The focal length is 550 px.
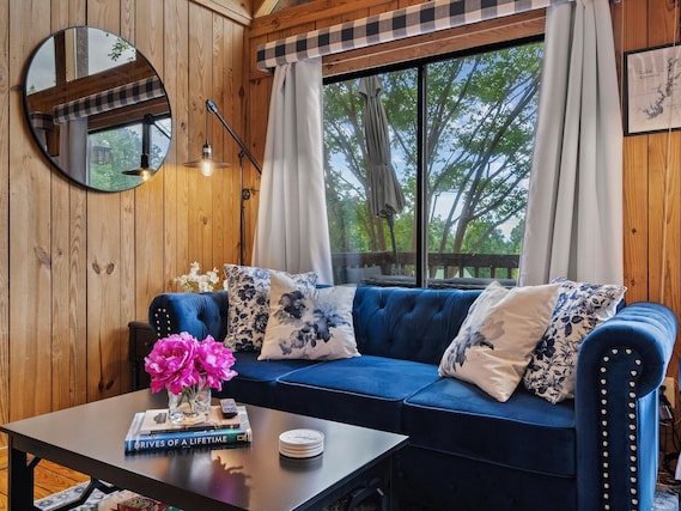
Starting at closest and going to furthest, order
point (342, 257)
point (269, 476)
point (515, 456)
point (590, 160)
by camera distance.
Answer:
1. point (269, 476)
2. point (515, 456)
3. point (590, 160)
4. point (342, 257)

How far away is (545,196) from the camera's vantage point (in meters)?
2.62

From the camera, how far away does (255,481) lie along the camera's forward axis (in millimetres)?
1279

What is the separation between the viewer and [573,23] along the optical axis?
260 centimetres

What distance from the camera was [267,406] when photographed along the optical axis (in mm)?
2360

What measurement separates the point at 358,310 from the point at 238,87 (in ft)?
6.17

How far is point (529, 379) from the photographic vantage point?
2014mm

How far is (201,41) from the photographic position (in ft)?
11.6

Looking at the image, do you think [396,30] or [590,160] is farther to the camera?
[396,30]

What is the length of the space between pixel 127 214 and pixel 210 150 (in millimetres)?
591

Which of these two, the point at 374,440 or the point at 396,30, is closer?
the point at 374,440

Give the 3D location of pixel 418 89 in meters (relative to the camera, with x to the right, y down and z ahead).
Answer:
(0.46, -0.99, 3.29)

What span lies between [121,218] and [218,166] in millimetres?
640

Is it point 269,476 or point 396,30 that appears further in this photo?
point 396,30

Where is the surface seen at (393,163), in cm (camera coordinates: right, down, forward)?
(32, -57, 341)

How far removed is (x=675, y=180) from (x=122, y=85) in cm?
282

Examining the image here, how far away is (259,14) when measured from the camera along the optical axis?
3.80 metres

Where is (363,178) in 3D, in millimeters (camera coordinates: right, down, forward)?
(146, -492, 3556)

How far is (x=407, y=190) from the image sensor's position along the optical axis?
3.36m

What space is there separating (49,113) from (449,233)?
2.21 meters

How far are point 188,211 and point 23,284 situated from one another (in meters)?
1.08

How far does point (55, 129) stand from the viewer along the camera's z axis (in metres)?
2.76

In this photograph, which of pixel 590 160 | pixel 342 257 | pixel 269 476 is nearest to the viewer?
pixel 269 476
